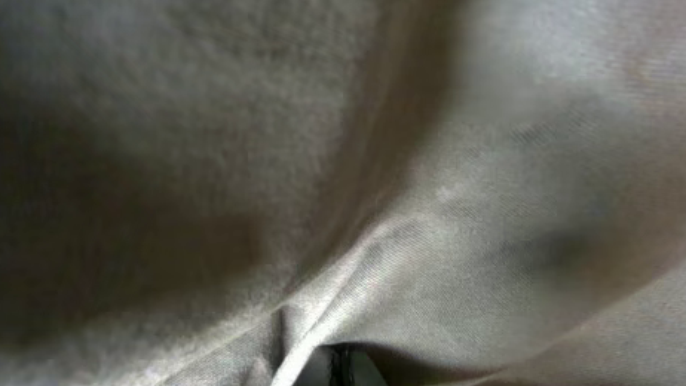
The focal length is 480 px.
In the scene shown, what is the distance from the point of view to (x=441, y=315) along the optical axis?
10.4 centimetres

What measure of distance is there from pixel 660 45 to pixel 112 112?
0.107 metres

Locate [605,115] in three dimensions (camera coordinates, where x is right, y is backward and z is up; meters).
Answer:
(0.053, -0.097, 0.016)

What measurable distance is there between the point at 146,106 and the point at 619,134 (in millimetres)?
95

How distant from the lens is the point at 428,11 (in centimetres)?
9.6

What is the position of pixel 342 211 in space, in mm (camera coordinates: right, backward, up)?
(0, -107, -4)

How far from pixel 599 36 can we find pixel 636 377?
0.235 ft

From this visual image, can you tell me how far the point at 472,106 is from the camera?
0.101 meters

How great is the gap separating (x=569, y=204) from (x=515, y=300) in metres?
0.024

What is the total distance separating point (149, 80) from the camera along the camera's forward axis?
0.095 metres

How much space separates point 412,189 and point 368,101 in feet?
0.069

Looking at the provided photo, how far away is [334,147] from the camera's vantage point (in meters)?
0.103

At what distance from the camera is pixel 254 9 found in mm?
93

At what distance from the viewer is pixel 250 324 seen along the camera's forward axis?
0.113m

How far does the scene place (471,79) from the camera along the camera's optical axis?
0.325 ft

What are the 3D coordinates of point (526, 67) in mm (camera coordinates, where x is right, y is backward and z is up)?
(37, -97, 25)

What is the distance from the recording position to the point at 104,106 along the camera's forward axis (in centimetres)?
9.5

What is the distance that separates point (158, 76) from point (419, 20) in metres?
0.053
